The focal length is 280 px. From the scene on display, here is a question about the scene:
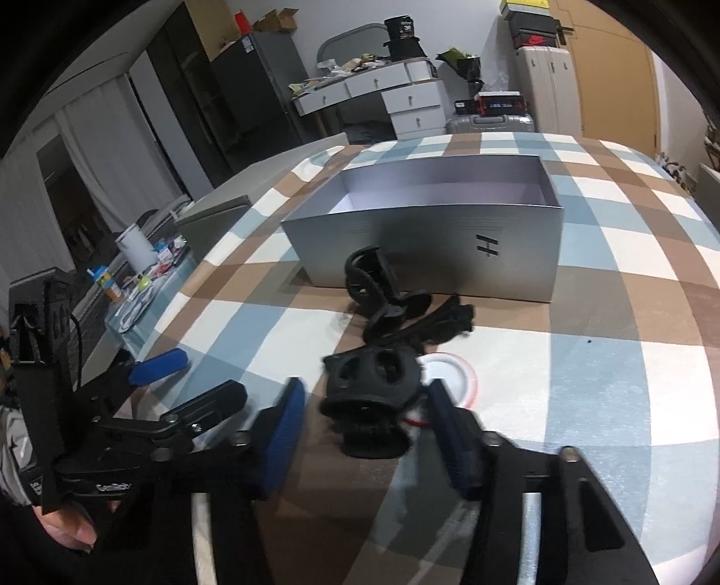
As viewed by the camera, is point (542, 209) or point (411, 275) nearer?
point (542, 209)

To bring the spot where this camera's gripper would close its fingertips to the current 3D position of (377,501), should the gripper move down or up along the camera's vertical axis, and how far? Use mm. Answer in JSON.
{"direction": "down", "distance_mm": 48}

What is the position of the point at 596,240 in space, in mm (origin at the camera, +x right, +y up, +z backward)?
(186, 58, -163)

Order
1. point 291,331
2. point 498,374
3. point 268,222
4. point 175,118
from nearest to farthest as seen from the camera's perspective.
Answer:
1. point 498,374
2. point 291,331
3. point 268,222
4. point 175,118

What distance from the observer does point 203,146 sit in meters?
1.990

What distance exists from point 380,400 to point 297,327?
0.365 feet

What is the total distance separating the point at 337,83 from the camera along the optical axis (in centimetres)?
129.2

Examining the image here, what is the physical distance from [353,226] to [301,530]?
0.170 meters

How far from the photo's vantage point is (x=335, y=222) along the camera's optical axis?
166 mm

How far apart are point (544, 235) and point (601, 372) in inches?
3.08

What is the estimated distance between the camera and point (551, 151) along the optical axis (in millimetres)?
309

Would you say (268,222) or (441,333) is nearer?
(441,333)

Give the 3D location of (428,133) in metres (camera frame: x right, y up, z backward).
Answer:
(0.373, 1.092, -1.413)

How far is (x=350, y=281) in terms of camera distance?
0.156 m

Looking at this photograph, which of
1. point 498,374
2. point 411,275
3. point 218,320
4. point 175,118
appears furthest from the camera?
point 175,118

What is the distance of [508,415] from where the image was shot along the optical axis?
0.364 feet

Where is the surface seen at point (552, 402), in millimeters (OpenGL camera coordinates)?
(89, -43, -106)

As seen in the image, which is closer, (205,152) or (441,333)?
(441,333)

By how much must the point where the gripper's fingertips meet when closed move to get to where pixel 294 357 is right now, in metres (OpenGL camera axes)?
(-0.050, 0.006, -0.051)

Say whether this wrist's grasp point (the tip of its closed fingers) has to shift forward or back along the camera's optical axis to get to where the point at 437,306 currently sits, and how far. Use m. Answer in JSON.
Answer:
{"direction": "forward", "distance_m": 0.042}

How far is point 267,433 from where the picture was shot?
0.080m

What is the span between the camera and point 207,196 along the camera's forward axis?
0.670 metres

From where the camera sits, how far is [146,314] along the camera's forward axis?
2.057 ft

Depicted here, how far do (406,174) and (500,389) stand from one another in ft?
0.608

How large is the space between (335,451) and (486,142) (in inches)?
19.92

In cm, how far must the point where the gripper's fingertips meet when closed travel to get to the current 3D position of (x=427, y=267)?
8.2

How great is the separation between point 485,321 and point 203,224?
2.115 ft
